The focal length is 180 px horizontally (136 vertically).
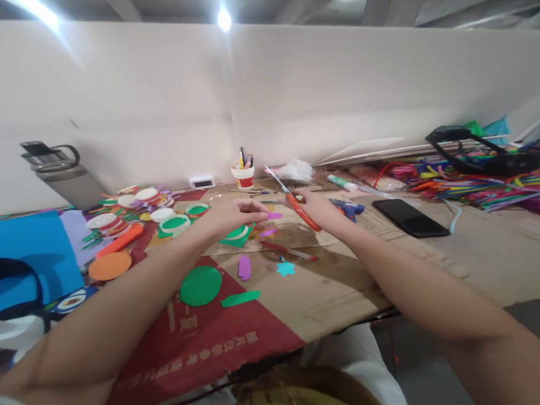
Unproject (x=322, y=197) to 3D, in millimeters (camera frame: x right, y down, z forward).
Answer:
(96, -13, 328)

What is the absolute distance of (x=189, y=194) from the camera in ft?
1.95

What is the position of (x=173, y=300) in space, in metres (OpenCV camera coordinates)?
(-0.150, 0.201, 0.277)

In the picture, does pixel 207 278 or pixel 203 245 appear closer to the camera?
pixel 203 245

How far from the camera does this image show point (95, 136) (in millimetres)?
454

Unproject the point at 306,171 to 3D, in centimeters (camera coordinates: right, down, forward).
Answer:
(11.5, -13.0, 56.7)

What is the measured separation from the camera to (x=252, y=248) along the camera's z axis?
362 millimetres

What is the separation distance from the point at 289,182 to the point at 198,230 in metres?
0.41

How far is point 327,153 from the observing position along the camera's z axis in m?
0.66

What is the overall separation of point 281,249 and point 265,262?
46mm

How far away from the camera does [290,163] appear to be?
1.833 feet

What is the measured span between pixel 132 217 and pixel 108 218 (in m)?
0.08

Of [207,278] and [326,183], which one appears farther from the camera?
[326,183]

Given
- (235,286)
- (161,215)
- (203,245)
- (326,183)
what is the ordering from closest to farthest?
(203,245)
(235,286)
(161,215)
(326,183)

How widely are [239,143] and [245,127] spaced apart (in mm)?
58

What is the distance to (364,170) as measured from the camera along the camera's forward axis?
659mm

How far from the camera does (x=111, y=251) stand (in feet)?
1.20

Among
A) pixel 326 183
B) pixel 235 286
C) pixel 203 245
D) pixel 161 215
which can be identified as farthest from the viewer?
pixel 326 183

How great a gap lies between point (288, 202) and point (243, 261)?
0.17m

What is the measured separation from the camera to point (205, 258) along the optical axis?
0.34 m

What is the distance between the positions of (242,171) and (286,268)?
375 millimetres

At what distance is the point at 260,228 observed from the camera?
1.369 ft
